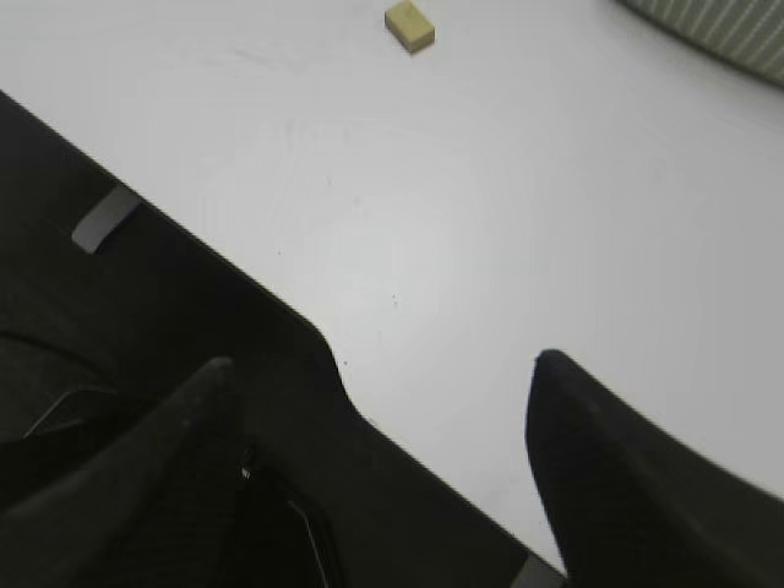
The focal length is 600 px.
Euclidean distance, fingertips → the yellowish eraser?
14.0 in

